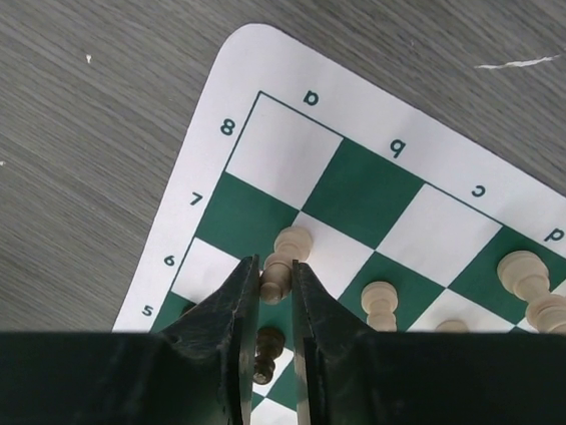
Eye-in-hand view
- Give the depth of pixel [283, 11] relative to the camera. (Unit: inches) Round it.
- Close to 5 inches.
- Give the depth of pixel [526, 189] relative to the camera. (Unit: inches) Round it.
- Close to 6 inches.
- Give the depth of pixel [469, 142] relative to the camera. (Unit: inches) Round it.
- Close to 6 inches.
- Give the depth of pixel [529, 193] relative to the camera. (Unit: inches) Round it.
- Close to 6 inches.
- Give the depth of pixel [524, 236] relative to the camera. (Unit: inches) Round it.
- Close to 6 inches.
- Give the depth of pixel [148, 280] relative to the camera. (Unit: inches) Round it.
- Close to 8 inches.
